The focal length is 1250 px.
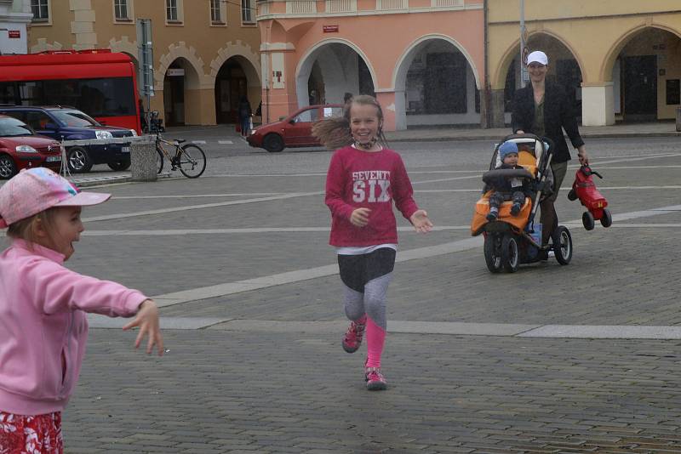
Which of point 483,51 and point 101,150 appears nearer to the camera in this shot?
point 101,150

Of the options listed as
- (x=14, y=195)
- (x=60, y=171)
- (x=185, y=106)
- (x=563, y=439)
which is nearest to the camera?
(x=14, y=195)

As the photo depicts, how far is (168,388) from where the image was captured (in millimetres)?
6793

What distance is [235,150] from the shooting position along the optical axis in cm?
3981

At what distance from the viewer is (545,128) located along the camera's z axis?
11.4 metres

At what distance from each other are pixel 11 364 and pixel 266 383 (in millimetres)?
3347

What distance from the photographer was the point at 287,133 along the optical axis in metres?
37.8

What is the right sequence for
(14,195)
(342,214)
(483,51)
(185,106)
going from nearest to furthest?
(14,195)
(342,214)
(483,51)
(185,106)

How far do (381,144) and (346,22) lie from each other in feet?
139

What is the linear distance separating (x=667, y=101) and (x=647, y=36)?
250cm

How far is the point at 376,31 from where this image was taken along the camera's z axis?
4869 centimetres

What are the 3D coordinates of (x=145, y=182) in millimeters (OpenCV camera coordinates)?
(-4046, -926, 25984)

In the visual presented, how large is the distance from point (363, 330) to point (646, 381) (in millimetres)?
1606

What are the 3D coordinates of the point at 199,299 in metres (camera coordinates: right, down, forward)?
(-1.12, 0.58, 9.95)

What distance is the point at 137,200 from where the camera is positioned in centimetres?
2094

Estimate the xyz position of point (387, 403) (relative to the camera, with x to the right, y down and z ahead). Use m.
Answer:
(0.24, 0.89, 6.31)

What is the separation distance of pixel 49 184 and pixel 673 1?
133ft

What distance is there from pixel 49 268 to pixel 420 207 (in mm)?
13435

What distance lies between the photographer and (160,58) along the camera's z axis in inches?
2398

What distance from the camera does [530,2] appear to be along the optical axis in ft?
147

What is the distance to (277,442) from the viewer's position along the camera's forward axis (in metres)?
5.59

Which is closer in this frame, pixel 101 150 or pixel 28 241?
pixel 28 241

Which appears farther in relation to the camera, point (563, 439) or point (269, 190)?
point (269, 190)
